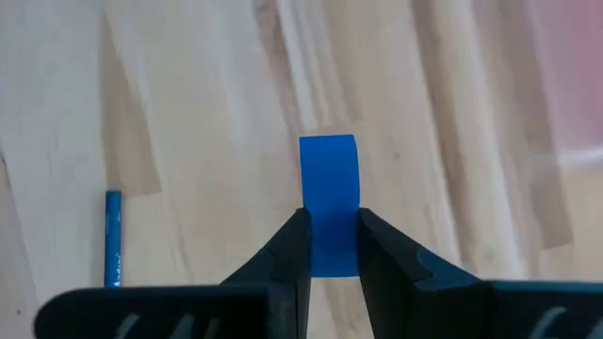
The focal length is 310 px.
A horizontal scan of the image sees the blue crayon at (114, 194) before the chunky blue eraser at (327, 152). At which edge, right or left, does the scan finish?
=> Right.
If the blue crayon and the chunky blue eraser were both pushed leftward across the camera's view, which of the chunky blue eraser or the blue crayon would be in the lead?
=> The blue crayon.
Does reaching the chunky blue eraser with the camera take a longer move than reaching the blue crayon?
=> No.
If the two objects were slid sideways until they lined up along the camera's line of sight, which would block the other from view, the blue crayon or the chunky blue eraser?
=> The chunky blue eraser.
